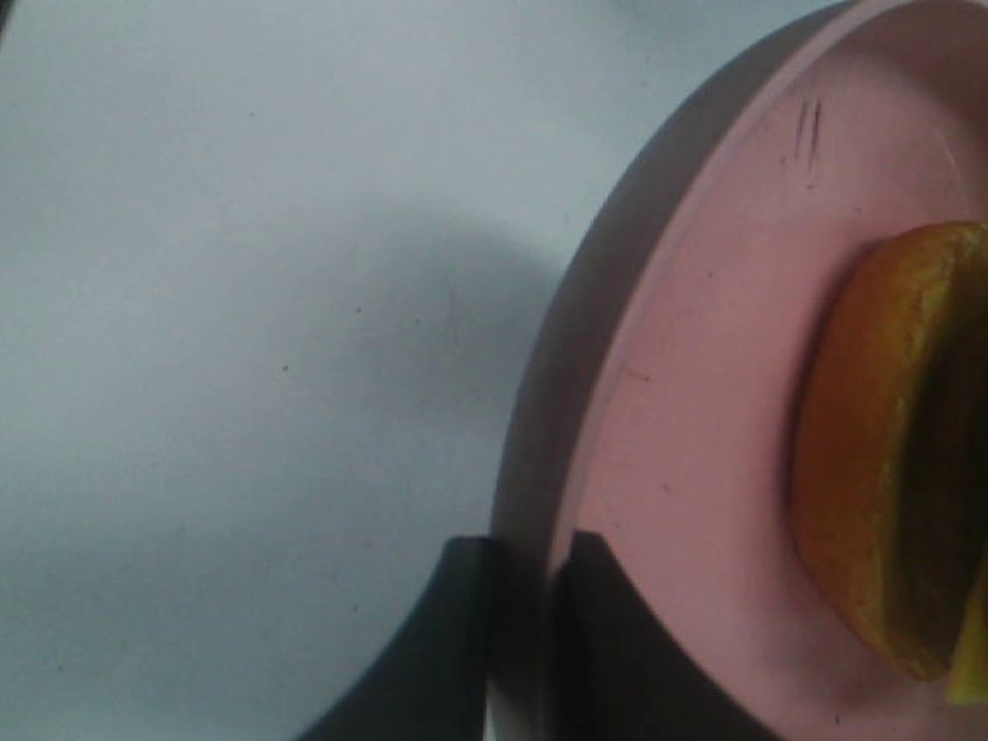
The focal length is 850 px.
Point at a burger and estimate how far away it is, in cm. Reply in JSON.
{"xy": [929, 463], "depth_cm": 15.8}
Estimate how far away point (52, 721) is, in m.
0.266
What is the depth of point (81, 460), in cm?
25.6
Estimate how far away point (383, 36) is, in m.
0.292
